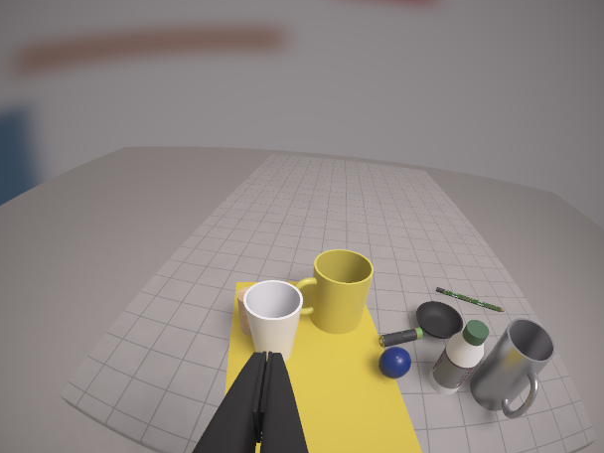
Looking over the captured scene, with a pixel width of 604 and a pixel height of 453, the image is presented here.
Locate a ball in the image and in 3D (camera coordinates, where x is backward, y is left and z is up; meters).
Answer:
[394, 363], at (-0.303, -0.112, -0.165)

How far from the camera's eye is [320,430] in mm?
257

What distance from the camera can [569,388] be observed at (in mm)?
248

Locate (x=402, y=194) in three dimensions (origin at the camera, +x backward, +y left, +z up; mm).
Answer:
(-939, -350, 111)

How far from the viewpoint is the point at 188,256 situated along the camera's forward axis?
0.541m

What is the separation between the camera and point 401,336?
1.202ft

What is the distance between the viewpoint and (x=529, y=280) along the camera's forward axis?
5.535 ft

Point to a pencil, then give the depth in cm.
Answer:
(469, 300), 44.8 cm

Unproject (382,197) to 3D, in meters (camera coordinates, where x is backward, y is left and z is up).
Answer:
(-0.898, -0.265, 0.095)

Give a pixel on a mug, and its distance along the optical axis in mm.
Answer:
(335,297), 359 mm

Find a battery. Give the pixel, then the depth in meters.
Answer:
[400, 337], 0.365 meters

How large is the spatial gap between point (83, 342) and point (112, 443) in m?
0.592

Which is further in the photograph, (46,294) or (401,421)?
(46,294)

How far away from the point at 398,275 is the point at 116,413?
51.6cm

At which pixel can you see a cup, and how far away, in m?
(273, 306), 0.354 m

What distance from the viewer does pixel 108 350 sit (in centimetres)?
31.3

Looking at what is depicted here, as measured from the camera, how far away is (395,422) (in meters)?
0.263

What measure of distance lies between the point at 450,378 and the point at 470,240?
49.1cm

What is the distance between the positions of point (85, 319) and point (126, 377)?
134.1 centimetres

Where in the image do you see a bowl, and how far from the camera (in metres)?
[439, 319], 0.412 metres

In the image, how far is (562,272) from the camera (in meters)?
1.763

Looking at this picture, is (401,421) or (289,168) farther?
(289,168)
